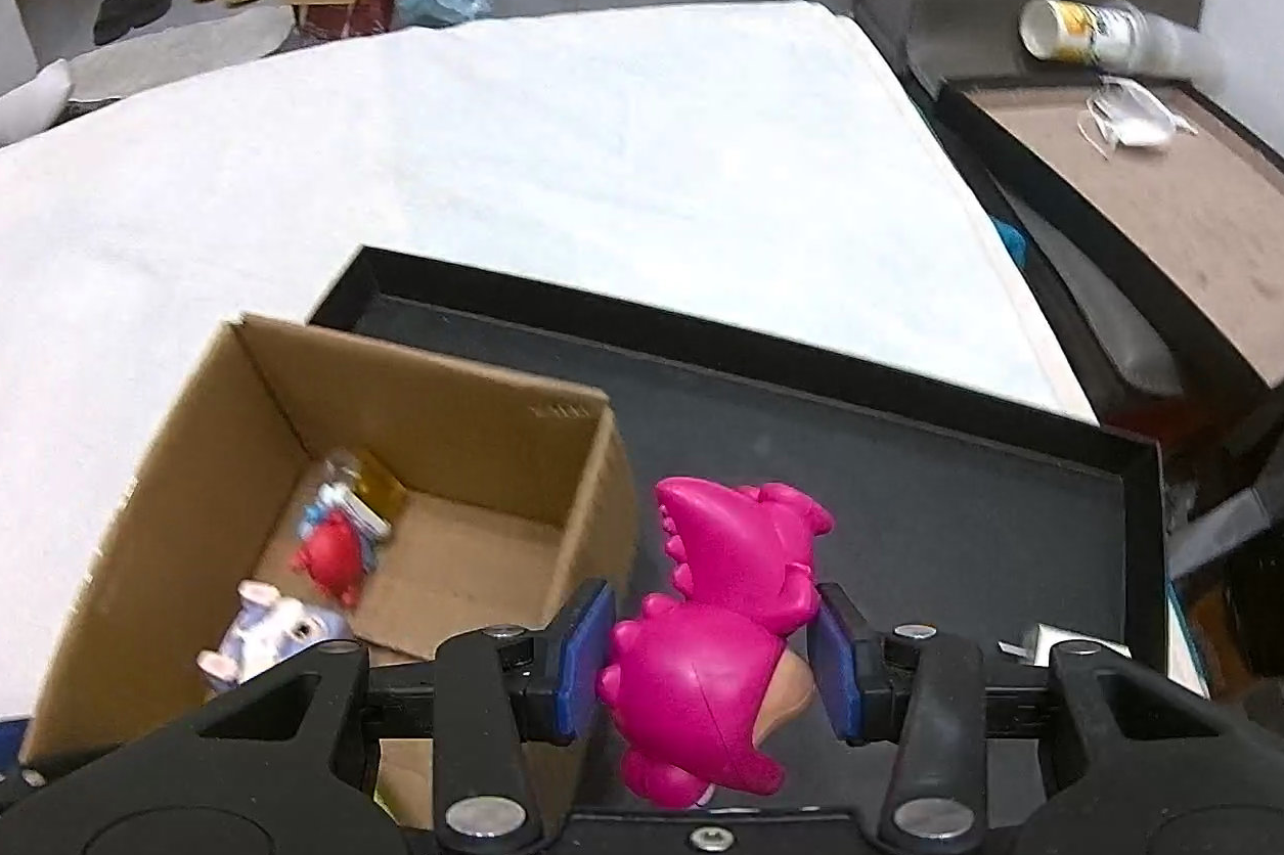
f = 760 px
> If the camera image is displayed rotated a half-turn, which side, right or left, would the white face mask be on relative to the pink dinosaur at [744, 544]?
left
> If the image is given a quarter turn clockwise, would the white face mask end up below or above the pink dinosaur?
below
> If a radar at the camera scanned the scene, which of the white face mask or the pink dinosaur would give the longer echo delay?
the white face mask
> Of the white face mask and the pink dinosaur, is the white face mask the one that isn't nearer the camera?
yes
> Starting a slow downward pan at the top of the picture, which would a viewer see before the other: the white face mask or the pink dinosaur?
the white face mask
